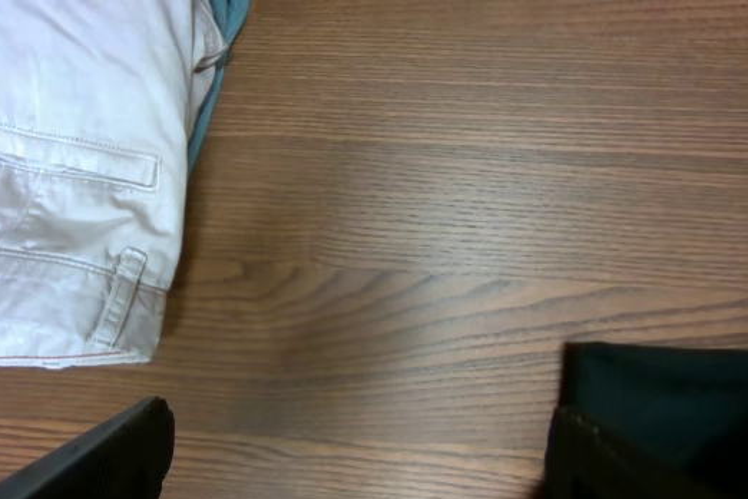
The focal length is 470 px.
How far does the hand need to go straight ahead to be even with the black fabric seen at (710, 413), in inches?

approx. 6.7 in

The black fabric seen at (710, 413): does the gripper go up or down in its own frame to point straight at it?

down

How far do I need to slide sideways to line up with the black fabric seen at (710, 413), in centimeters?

right: 24.3 cm

